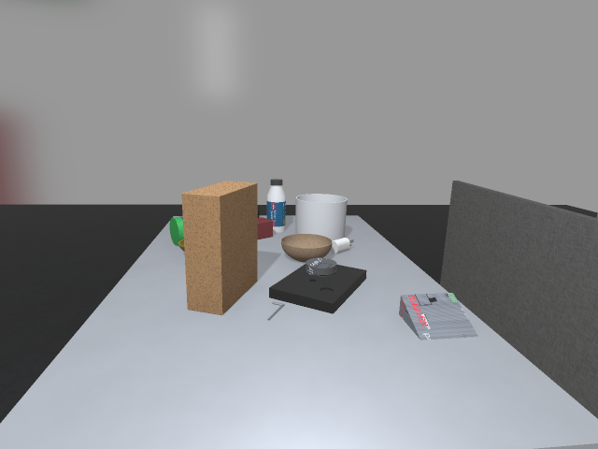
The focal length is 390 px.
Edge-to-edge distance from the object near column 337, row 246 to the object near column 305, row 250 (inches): 0.6
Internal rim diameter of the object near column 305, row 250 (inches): 4.0
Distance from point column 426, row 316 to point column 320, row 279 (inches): 7.1
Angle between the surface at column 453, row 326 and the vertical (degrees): 66
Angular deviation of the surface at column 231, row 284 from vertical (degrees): 0
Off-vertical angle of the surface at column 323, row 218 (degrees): 1
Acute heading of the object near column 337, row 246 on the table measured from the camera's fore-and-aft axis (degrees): 46
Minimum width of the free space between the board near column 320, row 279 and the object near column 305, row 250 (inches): 0.4
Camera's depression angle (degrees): 14
